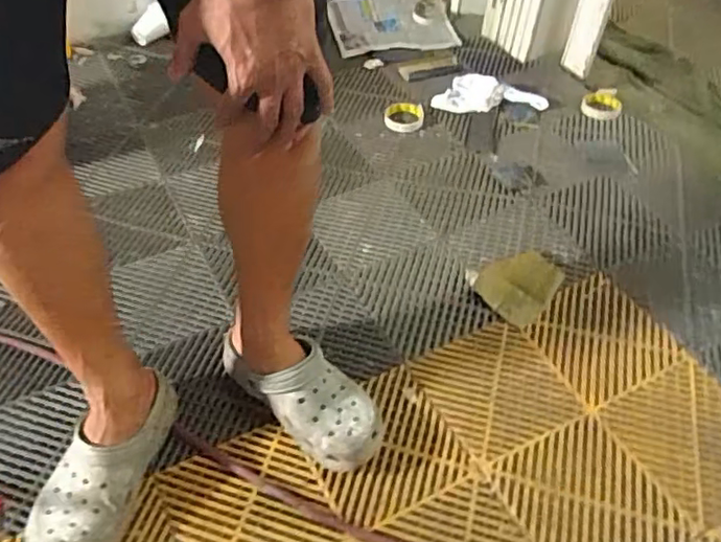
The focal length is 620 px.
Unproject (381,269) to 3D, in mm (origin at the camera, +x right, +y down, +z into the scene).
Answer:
(36, -3, 1112)

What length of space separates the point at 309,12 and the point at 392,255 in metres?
0.620

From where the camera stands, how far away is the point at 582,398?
37.52 inches

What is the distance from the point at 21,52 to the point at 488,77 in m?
1.103

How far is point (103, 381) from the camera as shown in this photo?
30.04 inches

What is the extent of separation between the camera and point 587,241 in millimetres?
1165

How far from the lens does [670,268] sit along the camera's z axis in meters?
1.138

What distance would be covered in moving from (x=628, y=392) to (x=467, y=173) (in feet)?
1.746

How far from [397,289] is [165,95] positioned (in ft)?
2.316

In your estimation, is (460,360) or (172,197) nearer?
(460,360)

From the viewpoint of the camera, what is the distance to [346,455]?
82.9 centimetres

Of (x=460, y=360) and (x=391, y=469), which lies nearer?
(x=391, y=469)

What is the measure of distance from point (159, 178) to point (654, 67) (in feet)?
4.048

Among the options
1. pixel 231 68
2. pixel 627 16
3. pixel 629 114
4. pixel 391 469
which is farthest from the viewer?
pixel 627 16

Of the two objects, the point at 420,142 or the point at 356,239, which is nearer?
the point at 356,239

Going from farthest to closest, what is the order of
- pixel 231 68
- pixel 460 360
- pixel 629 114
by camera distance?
pixel 629 114 > pixel 460 360 > pixel 231 68

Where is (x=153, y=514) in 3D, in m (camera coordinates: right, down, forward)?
(-0.274, 0.319, 0.804)

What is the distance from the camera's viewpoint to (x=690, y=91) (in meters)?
1.523

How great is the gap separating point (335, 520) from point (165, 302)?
0.462 meters

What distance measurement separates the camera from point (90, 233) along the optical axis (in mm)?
673

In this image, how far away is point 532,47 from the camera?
4.769 feet

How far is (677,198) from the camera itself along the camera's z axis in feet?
4.113

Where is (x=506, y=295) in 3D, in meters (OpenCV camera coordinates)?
(0.243, 0.042, 1.066)
